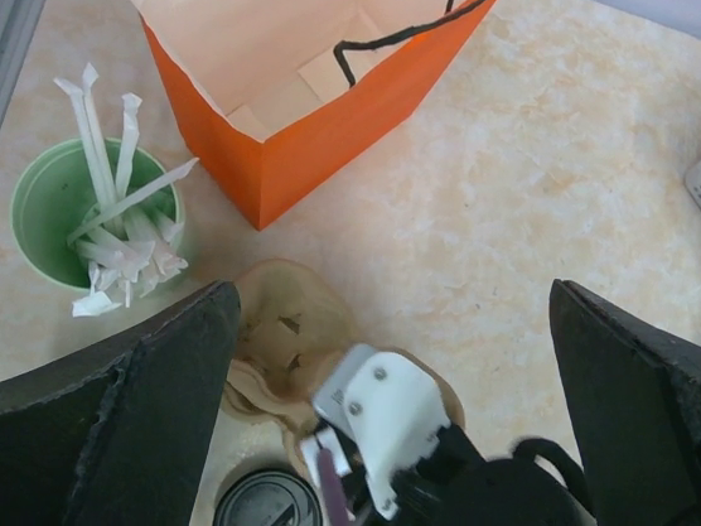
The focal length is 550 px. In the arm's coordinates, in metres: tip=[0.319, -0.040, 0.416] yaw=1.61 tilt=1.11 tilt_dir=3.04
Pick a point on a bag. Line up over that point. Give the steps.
Bag: pixel (310, 15)
Going straight down, the gripper lands at: (288, 328)
Gap right in the picture: about 0.005 m
Gap up in the picture: about 0.268 m
Picture right, in the arm's axes = (cos(yaw), sin(yaw)) = (cos(1.61), sin(1.61)) = (-0.039, 0.999)
Picture up, in the arm's axes = (-sin(yaw), cos(yaw)) = (-0.999, -0.039)
Move = gap right * picture right + gap up * picture up = 0.005 * (-0.039, 0.999) + 0.268 * (-0.999, -0.039) = (-0.268, -0.005) m
New position = tip + move = (0.319, -0.040) + (-0.268, -0.005) = (0.051, -0.045) m
Distance to move = sqrt((-0.268)^2 + (-0.005)^2) = 0.268 m
Lined up before moving (within 0.02 m)? 0.268 >= 0.02, so no
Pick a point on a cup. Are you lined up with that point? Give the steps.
Cup: pixel (54, 197)
Going straight down, the gripper lands at: (288, 328)
Gap right in the picture: about -0.180 m
Gap up in the picture: about 0.094 m
Picture right, in the arm's axes = (cos(yaw), sin(yaw)) = (cos(1.61), sin(1.61)) = (-0.039, 0.999)
Picture up, in the arm's axes = (-sin(yaw), cos(yaw)) = (-0.999, -0.039)
Move = gap right * picture right + gap up * picture up = -0.180 * (-0.039, 0.999) + 0.094 * (-0.999, -0.039) = (-0.087, -0.183) m
New position = tip + move = (0.319, -0.040) + (-0.087, -0.183) = (0.232, -0.223) m
Distance to move = sqrt((-0.087)^2 + (-0.183)^2) = 0.203 m
Lined up (within 0.02 m)? 0.203 >= 0.02, so no
